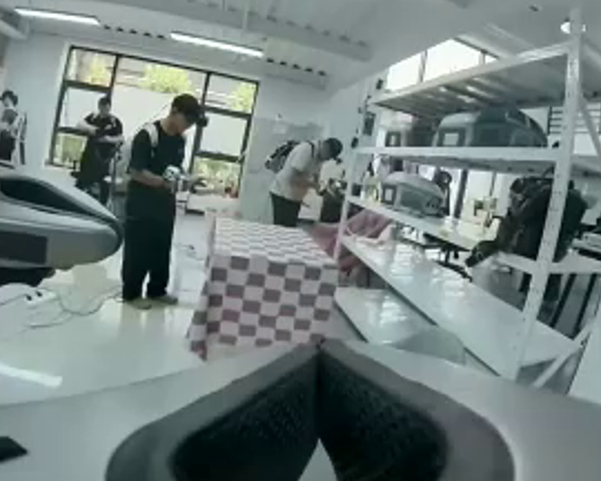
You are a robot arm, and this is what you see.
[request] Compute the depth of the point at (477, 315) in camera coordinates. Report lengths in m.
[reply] around 1.66 metres
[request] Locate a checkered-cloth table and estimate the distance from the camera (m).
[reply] (265, 277), 1.61 metres
